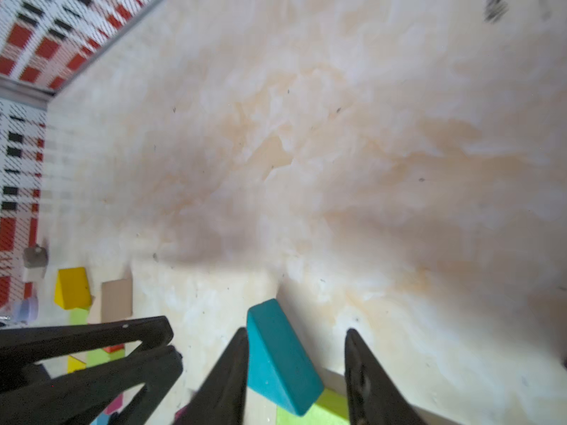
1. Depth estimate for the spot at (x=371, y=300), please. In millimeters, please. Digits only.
134
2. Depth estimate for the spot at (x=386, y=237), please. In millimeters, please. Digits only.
132
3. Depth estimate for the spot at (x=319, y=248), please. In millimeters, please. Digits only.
154
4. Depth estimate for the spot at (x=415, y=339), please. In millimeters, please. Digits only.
121
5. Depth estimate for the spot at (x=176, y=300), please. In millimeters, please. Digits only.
234
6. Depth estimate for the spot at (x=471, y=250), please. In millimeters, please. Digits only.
110
